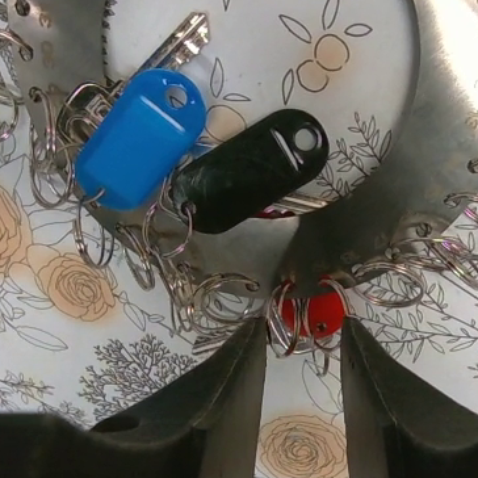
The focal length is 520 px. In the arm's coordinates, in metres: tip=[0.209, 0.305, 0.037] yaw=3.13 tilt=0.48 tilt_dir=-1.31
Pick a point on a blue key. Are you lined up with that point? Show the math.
Blue key: at (143, 137)
Going straight down, the gripper lands at: (310, 299)
Gap right in the picture ~ -0.046 m
Gap up in the picture ~ 0.052 m
Picture right, in the arm's axes = (cos(yaw), sin(yaw)) = (cos(3.13), sin(3.13)) = (-1.000, 0.012)
Picture up, in the arm's axes = (-sin(yaw), cos(yaw)) = (-0.012, -1.000)
Move = gap right * picture right + gap up * picture up = -0.046 * (-1.000, 0.012) + 0.052 * (-0.012, -1.000) = (0.045, -0.053) m
Target = tip + move = (0.209, 0.305) + (0.045, -0.053) = (0.254, 0.252) m
Length of the move = sqrt(0.045**2 + (-0.053)**2) = 0.070 m
Lined up (within 0.02 m)? 0.070 >= 0.02, so no
